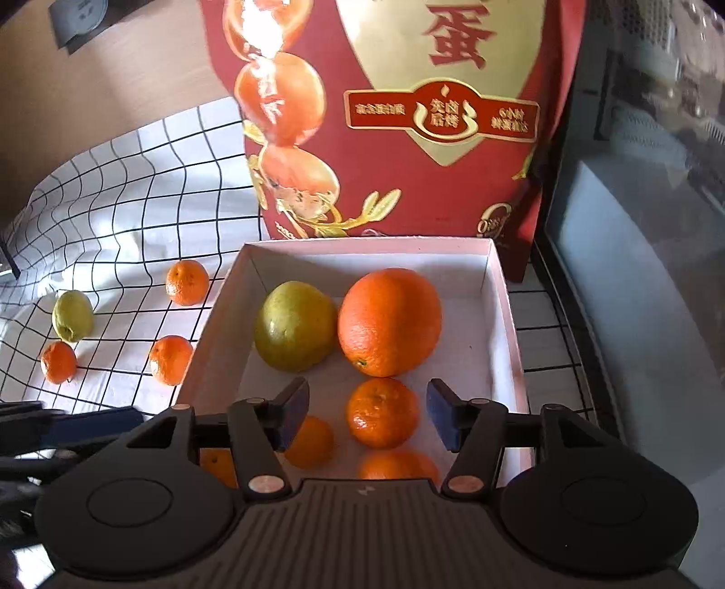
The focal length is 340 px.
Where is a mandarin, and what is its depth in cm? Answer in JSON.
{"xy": [170, 356], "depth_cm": 23.5}
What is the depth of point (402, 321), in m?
0.200
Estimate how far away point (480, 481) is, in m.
0.056
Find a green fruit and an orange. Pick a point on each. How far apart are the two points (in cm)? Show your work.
Green fruit: at (295, 328), depth ≈ 21.7 cm
Orange: at (389, 320), depth ≈ 20.1 cm
Gap across the image ≈ 6.0 cm
Depth gap = 21.7 - 20.1 = 1.6 cm
Total distance = √(gap across the image² + depth gap²) = √(6.0² + 1.6²) = 6.2 cm
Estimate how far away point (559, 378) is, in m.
0.223
